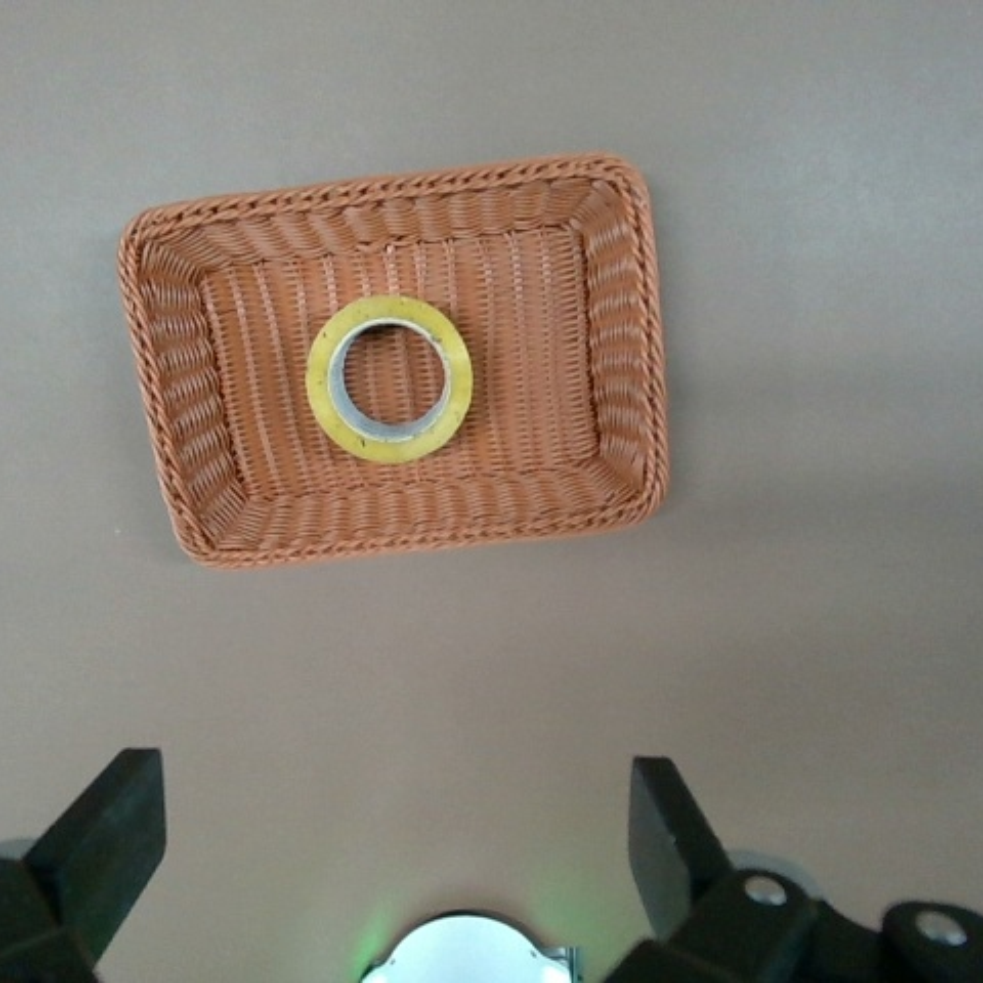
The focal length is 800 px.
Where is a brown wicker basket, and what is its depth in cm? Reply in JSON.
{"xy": [531, 250], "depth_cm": 56.3}
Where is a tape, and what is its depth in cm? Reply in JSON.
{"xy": [381, 441], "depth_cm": 55.9}
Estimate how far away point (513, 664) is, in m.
0.645
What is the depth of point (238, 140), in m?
0.553
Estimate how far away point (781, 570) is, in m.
0.625
